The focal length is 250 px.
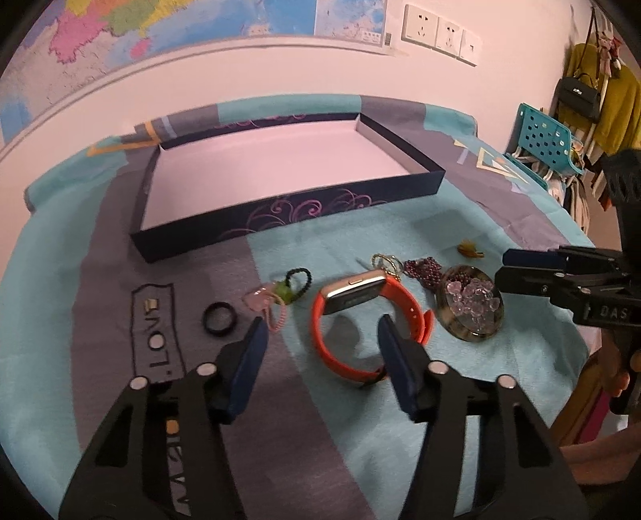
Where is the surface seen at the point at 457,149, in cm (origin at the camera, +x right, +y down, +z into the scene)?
(24.7, -19.9, 37.0)

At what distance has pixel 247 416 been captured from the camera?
0.10 metres

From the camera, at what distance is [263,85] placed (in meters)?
0.32

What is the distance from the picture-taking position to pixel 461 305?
143 millimetres

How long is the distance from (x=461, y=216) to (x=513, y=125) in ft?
2.58

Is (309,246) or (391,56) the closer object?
(309,246)

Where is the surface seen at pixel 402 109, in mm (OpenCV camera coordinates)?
(168, -311, 426)

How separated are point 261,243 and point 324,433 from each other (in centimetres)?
13.7

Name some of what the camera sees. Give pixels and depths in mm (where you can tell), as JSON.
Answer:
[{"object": "navy tray", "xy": [288, 207], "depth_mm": 184}, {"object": "orange watch", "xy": [372, 324]}, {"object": "cloth", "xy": [500, 223], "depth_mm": 231}]

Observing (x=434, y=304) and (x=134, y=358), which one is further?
(x=434, y=304)

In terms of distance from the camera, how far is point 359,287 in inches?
5.50

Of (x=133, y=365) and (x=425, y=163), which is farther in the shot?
(x=425, y=163)

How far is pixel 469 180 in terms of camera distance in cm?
29.0

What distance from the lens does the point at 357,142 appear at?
0.32 m

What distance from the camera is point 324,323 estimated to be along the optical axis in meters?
0.14

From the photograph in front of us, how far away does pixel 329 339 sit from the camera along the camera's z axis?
0.14 meters

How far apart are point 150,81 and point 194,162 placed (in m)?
0.19

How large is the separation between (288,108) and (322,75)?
0.09 m
